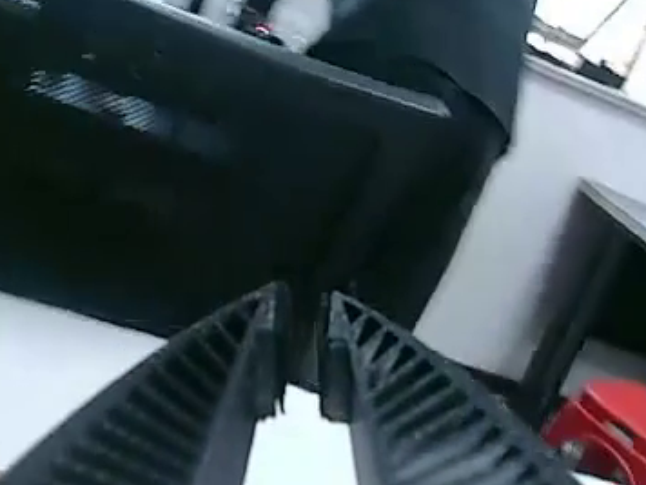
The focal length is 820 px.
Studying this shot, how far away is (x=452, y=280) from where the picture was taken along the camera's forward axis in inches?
90.71

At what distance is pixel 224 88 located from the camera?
511mm

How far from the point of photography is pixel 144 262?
60.3cm

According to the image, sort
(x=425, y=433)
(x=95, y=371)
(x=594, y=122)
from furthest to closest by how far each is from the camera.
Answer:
(x=594, y=122), (x=95, y=371), (x=425, y=433)

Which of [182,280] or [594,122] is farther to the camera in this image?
[594,122]

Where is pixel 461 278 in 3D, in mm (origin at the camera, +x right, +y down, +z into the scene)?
(390, 102, 2302)

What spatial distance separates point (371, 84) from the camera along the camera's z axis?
20.65 inches

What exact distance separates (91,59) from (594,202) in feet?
6.06

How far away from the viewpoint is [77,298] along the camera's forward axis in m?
0.62

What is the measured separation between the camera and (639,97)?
2.15 metres

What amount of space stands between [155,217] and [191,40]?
143mm

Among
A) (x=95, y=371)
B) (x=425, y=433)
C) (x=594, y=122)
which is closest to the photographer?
(x=425, y=433)

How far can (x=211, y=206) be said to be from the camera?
1.881 ft

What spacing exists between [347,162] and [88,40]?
183mm

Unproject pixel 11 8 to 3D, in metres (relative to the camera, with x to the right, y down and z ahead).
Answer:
(-0.191, -0.144, 0.498)

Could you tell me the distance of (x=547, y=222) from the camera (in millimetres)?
2253

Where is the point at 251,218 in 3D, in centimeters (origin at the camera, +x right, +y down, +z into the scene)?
(-5.1, -1.7, 58.1)

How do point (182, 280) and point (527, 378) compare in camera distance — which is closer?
point (182, 280)

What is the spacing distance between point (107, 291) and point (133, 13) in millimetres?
222

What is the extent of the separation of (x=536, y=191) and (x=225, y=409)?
2204 mm

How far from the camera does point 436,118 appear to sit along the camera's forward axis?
0.52 meters

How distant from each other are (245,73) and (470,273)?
1864 millimetres

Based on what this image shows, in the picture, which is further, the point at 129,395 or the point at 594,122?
the point at 594,122
